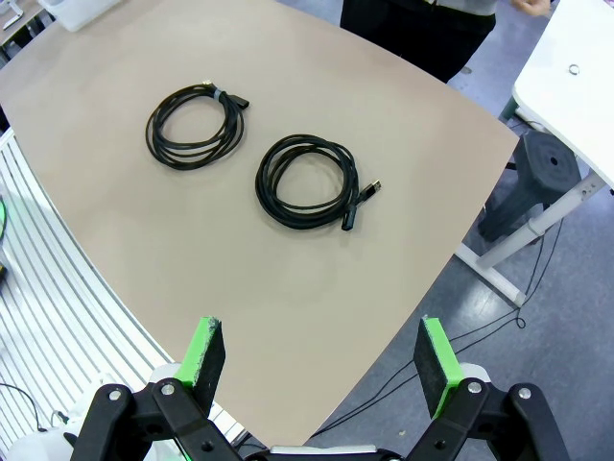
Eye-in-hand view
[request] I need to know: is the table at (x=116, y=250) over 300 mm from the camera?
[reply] Yes
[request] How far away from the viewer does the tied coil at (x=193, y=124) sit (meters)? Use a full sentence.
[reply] The tied coil at (x=193, y=124) appears at a camera distance of 0.50 m.
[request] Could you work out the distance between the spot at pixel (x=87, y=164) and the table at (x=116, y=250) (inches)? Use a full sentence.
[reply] The spot at pixel (x=87, y=164) and the table at (x=116, y=250) sit about 7 in from each other.
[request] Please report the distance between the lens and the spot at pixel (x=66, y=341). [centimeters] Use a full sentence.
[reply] From the lens, the spot at pixel (x=66, y=341) is about 52 cm away.
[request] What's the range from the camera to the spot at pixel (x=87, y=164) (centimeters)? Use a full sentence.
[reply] From the lens, the spot at pixel (x=87, y=164) is about 48 cm away.
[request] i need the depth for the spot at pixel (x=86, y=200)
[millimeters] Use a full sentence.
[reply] Looking through the camera, the spot at pixel (x=86, y=200) is about 459 mm away.
